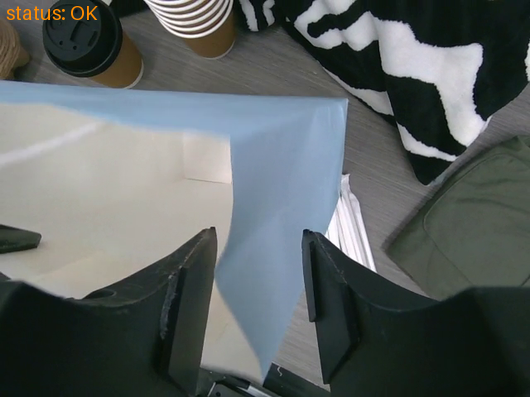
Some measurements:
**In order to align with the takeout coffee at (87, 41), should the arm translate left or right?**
Left.

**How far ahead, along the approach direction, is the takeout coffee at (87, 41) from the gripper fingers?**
26.7 centimeters.

